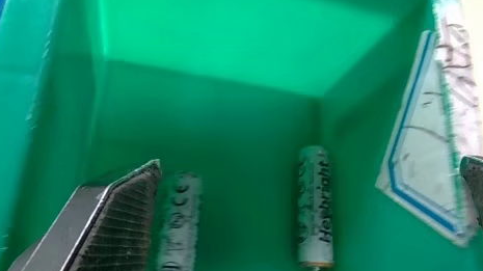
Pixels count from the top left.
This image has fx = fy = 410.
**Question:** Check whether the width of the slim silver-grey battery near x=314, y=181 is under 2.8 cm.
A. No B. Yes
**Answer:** B

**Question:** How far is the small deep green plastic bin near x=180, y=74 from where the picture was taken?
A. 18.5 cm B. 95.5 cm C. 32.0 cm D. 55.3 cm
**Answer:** A

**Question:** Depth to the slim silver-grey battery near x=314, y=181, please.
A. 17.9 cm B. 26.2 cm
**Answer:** A

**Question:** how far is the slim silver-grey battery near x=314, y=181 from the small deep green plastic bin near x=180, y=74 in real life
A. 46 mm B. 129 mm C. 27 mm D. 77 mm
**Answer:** D

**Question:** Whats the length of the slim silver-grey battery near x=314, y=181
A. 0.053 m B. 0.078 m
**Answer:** A

